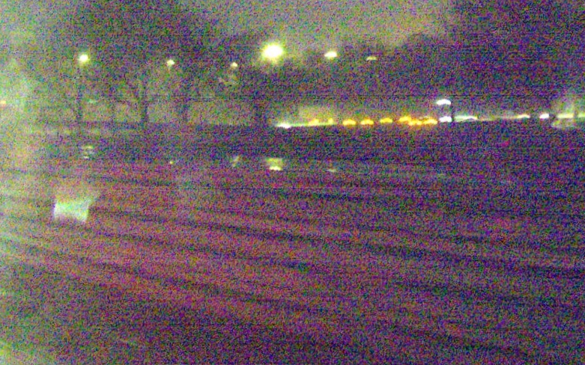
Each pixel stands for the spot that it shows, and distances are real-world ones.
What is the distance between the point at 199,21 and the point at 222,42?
2.67 metres

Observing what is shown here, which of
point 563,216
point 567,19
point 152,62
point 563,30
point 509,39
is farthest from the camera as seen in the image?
point 152,62

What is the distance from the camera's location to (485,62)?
26.3 meters

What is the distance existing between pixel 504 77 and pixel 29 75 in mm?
41411

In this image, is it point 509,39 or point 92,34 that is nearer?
point 509,39

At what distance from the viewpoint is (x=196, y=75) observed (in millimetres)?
54287

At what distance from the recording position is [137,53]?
51877 millimetres

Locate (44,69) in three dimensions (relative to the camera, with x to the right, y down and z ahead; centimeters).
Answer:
(-2113, -931, 6116)

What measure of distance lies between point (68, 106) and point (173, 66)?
13.6 m

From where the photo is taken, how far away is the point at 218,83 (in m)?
66.9

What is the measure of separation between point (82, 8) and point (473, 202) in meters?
53.8

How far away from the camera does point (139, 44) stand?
5708 centimetres

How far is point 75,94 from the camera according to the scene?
5533cm

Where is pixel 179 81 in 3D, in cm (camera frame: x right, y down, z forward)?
(-866, -747, 5548)

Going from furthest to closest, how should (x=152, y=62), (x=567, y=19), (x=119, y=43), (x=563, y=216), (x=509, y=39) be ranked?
(x=152, y=62), (x=119, y=43), (x=567, y=19), (x=509, y=39), (x=563, y=216)

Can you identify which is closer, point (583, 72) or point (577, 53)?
point (583, 72)

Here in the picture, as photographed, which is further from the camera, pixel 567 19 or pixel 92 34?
pixel 92 34

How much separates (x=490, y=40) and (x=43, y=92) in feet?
139

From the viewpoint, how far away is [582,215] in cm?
271

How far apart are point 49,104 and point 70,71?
302 inches

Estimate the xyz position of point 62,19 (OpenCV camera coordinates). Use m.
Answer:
(-19.48, -13.28, 60.56)

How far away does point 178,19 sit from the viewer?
54.7 metres

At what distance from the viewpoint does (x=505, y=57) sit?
2578cm
